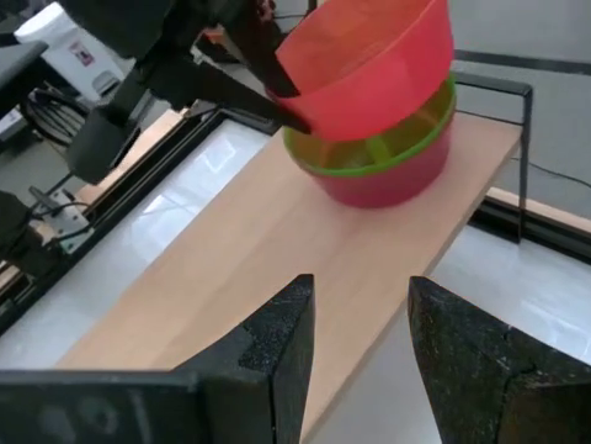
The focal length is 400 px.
[request] What depth would a depth sensor at the camera report for the lime green bowl near (x=389, y=147) (cm)? Return JSON.
[reply] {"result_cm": 24.6}
[request] Work out whether the shelf board near (x=298, y=248) or the surface at (x=526, y=228) is the more distant one. Return JSON.
[reply] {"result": "surface at (x=526, y=228)"}
[request] closest to cam between the surface at (x=230, y=236) and the surface at (x=463, y=220)? Return JSON.
[reply] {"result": "surface at (x=463, y=220)"}
